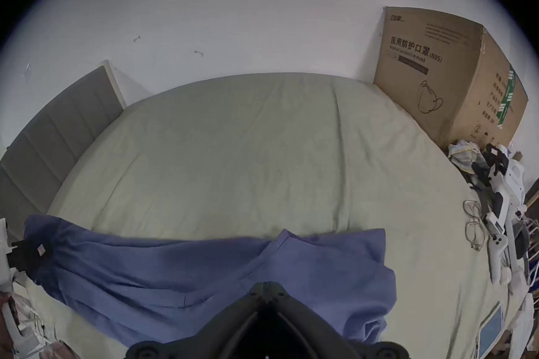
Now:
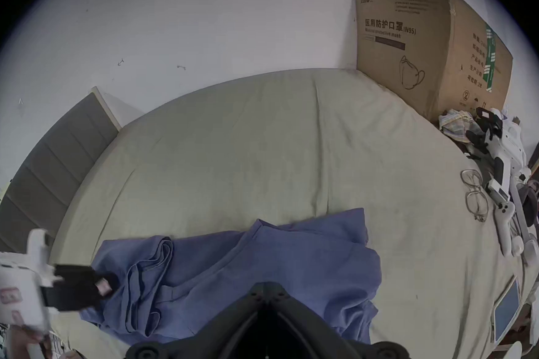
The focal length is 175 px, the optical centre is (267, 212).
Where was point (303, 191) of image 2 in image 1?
[326, 203]
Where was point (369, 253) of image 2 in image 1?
[388, 273]
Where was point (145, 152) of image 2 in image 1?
[153, 136]
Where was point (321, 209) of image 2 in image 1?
[342, 224]
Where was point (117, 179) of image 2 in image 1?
[120, 160]
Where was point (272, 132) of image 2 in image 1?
[293, 136]
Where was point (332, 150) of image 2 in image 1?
[353, 165]
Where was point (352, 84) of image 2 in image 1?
[370, 99]
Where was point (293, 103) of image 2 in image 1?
[314, 109]
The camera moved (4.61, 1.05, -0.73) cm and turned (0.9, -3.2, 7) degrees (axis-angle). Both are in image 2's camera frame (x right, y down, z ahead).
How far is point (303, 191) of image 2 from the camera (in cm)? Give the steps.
In image 1: (326, 203)
Lens distortion: small
Without the rotation = (326, 203) rotated by (-0.9, 3.2, -7) degrees = (336, 198)
Shift in x = 336 - 303 = 33 px
Pixels from centre = 336 - 267 = 69 px
Depth = (focal length * move right - pixels from centre * move ahead) / shift = (175 * 4.61 - 69 * (-0.73)) / 33 = (806.75 - (-50.37)) / 33 = 857.12 / 33 = 26.0 cm
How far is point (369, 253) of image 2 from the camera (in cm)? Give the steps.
In image 1: (388, 273)
Lens distortion: too large to triangulate
Depth: about 17.0 cm
